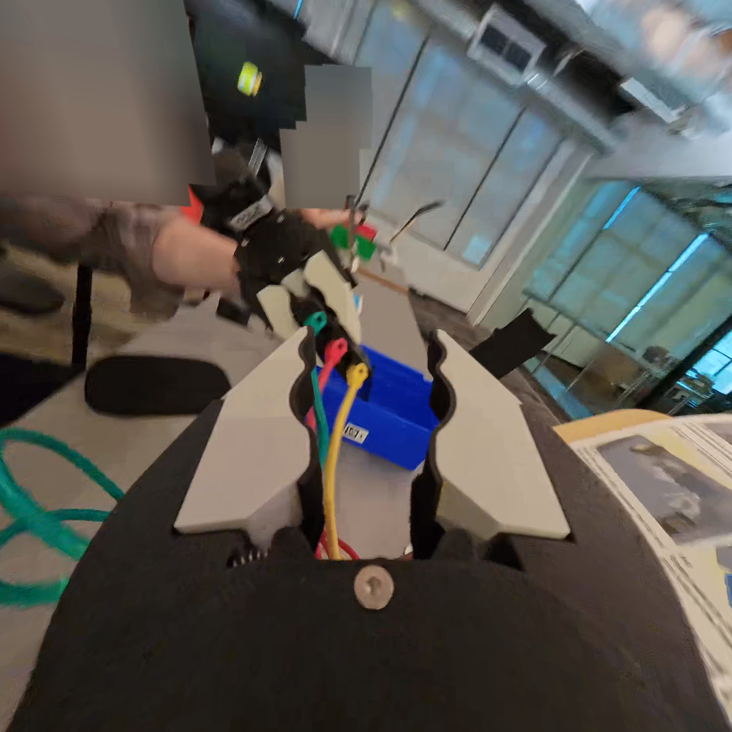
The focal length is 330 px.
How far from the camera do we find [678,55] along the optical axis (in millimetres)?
2373

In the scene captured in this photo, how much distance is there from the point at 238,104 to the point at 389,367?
355.6 cm

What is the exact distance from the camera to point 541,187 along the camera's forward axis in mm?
4677

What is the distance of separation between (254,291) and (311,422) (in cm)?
13.3

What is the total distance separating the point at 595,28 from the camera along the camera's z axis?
2380 mm

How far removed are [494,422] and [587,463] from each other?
379 mm

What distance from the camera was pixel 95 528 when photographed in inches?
12.87

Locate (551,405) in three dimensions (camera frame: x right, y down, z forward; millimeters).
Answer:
(2127, 451, 3688)

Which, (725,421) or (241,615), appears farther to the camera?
(725,421)

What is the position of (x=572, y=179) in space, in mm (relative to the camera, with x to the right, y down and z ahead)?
(2787, -2502, 4298)

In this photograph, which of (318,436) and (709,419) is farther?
(709,419)

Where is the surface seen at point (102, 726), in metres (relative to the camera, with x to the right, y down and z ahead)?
(-0.030, 0.041, 0.038)

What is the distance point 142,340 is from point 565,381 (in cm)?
553.5

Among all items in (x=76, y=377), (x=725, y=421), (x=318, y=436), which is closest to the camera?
(x=318, y=436)

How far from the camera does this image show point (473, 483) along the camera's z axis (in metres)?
0.070

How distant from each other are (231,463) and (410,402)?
0.689m

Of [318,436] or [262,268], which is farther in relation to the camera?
[262,268]

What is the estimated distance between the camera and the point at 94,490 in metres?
0.354

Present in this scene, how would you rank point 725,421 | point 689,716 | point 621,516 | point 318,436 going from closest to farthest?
point 689,716 → point 621,516 → point 318,436 → point 725,421

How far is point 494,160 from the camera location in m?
4.574

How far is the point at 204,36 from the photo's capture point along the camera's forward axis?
2.779 meters

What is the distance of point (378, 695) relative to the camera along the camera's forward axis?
0.040 metres

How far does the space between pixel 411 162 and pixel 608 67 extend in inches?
89.31
